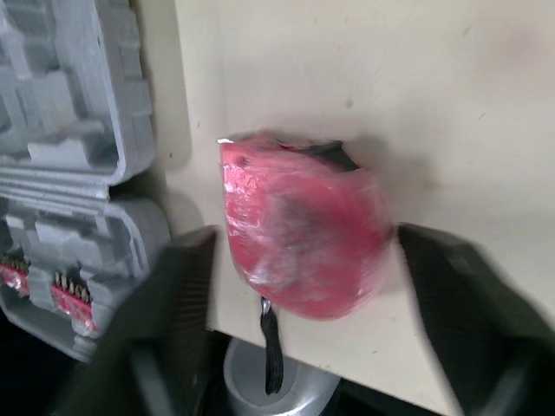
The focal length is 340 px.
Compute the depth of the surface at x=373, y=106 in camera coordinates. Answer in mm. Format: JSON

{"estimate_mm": 102}

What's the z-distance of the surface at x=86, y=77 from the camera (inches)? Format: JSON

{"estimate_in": 6.1}

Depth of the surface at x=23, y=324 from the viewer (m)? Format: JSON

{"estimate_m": 0.268}

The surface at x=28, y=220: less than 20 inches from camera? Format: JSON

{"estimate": true}

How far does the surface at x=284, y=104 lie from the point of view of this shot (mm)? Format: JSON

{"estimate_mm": 116}

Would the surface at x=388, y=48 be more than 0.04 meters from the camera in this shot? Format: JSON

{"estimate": true}

